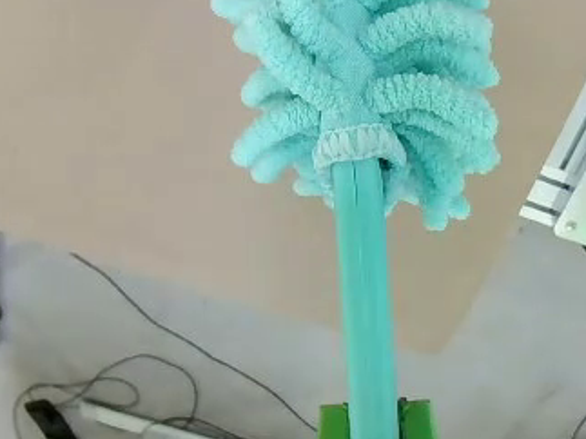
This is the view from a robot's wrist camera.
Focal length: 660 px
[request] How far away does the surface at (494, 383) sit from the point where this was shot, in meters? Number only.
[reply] 1.70
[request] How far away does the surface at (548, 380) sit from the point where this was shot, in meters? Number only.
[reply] 1.68
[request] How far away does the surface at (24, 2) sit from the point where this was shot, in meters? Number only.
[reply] 0.42
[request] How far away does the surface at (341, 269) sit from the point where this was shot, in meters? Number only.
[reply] 0.12
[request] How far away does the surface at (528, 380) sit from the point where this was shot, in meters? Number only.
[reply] 1.68
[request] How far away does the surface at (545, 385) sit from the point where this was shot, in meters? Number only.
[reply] 1.69
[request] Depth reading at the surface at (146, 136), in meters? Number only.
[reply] 0.46
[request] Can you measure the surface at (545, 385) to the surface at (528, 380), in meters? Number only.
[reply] 0.06
